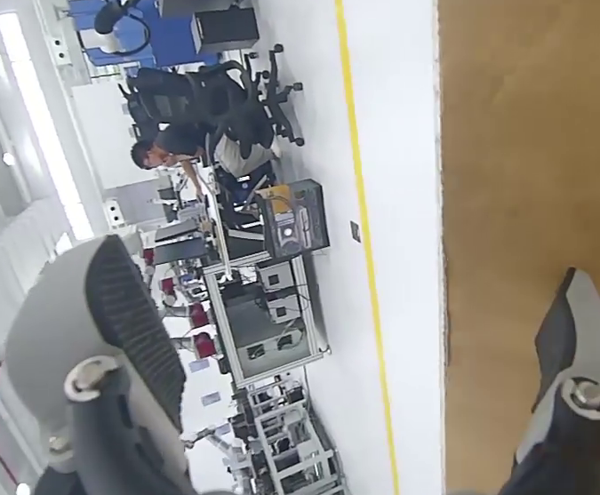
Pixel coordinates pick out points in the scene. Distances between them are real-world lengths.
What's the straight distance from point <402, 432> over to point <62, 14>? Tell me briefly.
~387 centimeters
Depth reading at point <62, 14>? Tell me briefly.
330 centimeters from the camera.
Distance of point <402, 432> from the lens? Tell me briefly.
Close to 262 centimeters.
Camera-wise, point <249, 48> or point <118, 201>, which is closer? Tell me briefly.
Should be point <249, 48>.
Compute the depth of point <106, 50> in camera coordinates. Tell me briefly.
330 centimeters from the camera.
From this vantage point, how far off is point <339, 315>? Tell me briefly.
It's roughly 324 centimeters from the lens.
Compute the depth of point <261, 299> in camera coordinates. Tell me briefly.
Approximately 367 centimeters.
